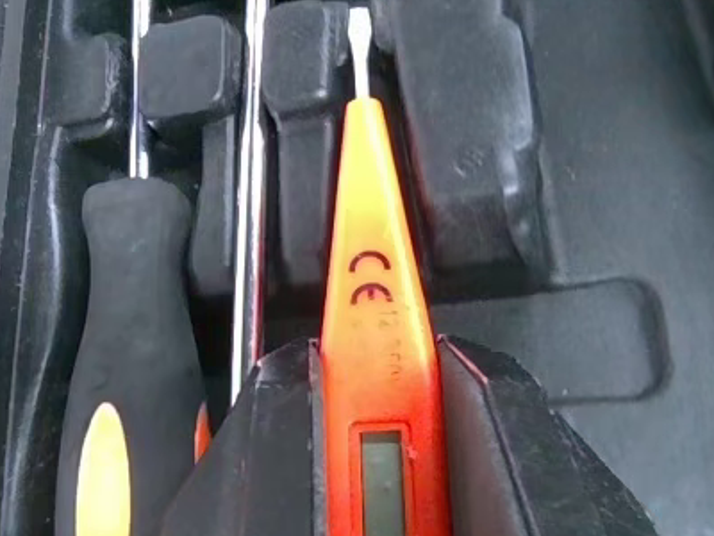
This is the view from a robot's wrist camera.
For this image, is the thin orange screwdriver at (366, 413) less than 12cm away from the camera? yes
Report the depth value at pixel (522, 520). Reply in plain English. I'd estimate 6.2cm.
Depth estimate for pixel (600, 267), please. Reply in plain English. Close to 11.5cm.
